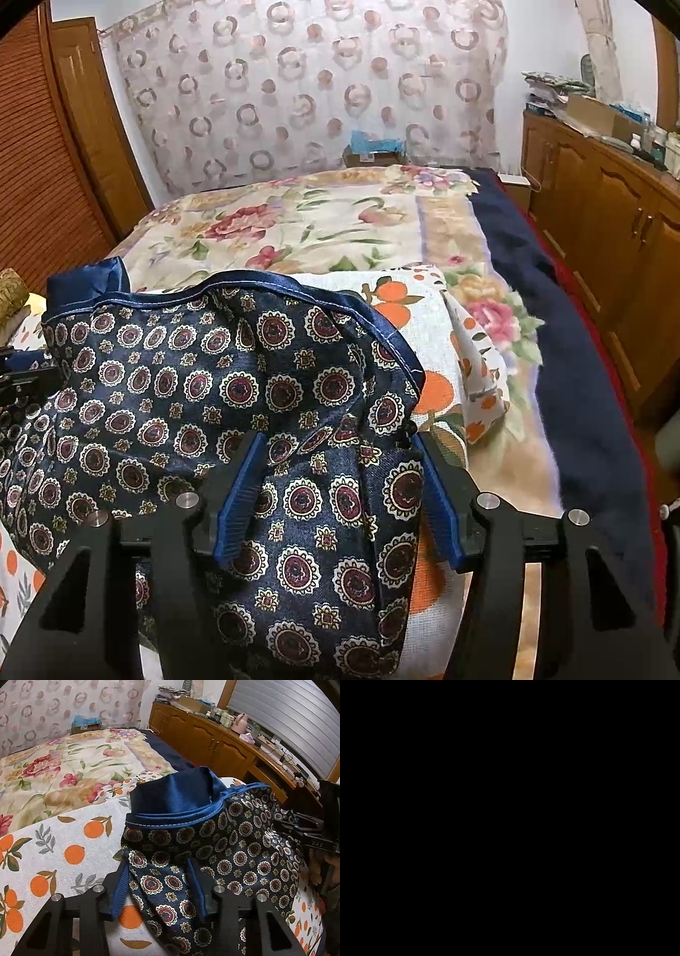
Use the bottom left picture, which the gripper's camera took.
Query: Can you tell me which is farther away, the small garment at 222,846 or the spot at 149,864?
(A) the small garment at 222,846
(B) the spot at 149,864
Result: A
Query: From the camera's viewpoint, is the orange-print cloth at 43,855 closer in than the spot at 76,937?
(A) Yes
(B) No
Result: B
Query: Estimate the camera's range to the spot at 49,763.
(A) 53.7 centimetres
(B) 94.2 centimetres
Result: A
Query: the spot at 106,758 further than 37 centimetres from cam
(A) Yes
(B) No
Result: A
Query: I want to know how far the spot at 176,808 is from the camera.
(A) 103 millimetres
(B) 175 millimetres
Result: A
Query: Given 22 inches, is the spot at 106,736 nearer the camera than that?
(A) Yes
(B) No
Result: B
